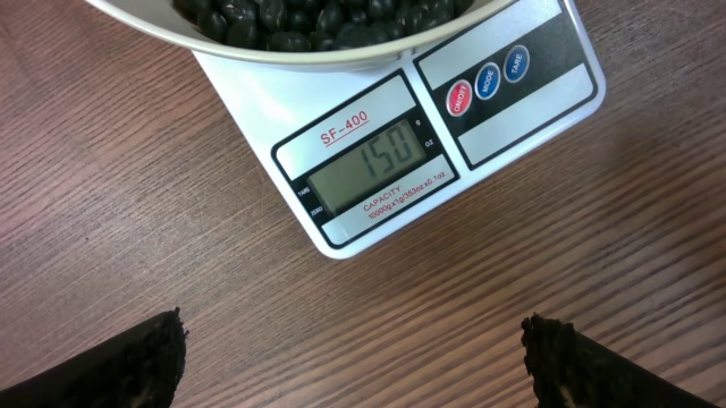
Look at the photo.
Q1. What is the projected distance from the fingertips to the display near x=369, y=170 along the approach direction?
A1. ~0.084 metres.

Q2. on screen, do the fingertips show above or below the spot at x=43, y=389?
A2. Above.

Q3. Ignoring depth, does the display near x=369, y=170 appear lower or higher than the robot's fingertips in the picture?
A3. Higher.

